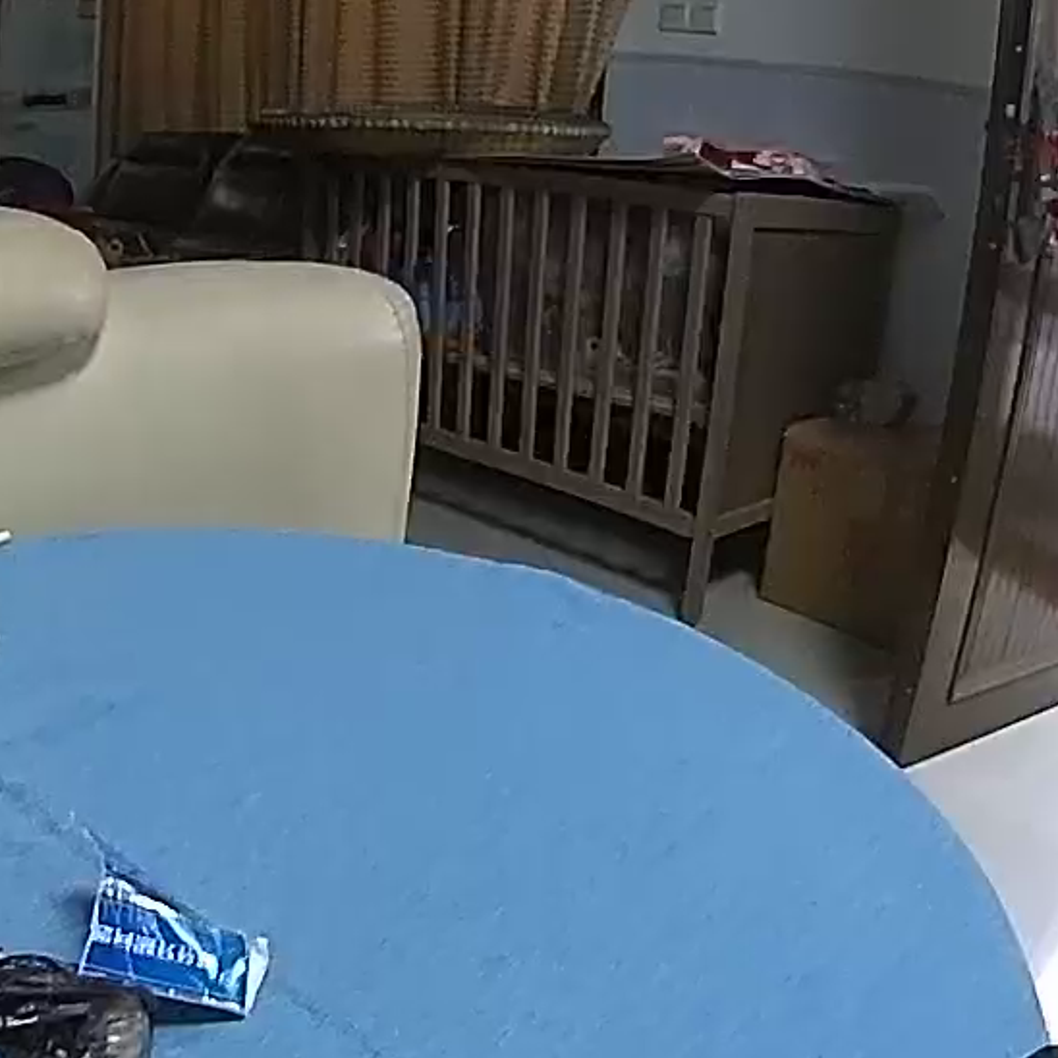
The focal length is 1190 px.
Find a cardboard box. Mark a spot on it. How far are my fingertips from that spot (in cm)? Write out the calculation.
Where the fingertips would meet: pixel (505, 1021), depth ≈ 12.9 cm
Cardboard box: pixel (846, 489), depth ≈ 222.4 cm
Forward = object depth - fingertip depth = 222.4 - 12.9 = 209.5 cm
Right of the fingertips ≈ 68.4 cm
Down from the fingertips ≈ -43.5 cm
Total distance = √(forward² + right² + down²) = √(209.5² + 68.4² + (-43.5)²) = 224.6 cm
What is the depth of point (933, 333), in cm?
242.1
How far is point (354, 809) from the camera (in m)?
0.583
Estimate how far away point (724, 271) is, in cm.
202.0
